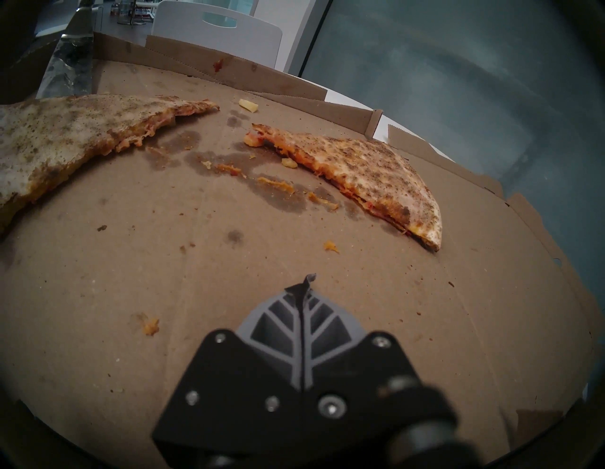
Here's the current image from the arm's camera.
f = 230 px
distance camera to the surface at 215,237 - 12.5 cm
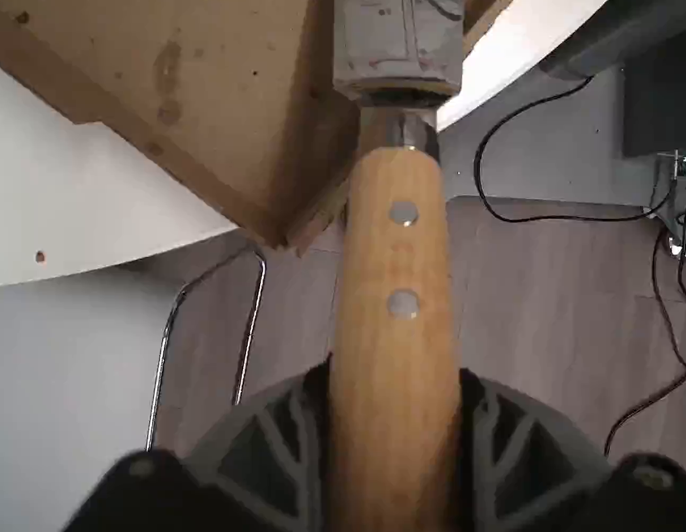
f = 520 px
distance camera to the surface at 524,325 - 99.6 cm
